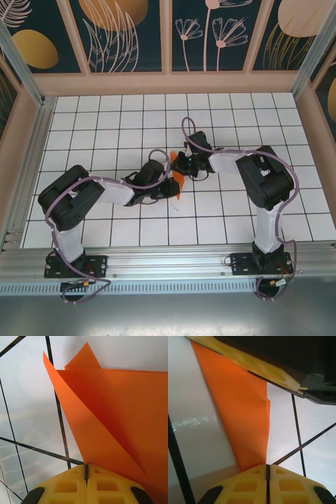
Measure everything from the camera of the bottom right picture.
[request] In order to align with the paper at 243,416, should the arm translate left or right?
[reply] Compared with the jaws, the paper at 243,416 is off to the left.
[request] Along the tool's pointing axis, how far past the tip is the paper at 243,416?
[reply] Along the tool axis, the paper at 243,416 sits beyond the tool tip by 1.3 centimetres.
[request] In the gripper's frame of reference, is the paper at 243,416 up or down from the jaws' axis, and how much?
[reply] In the tool frame, the up-or-down offset from the tool line to the paper at 243,416 is 3.5 centimetres up.
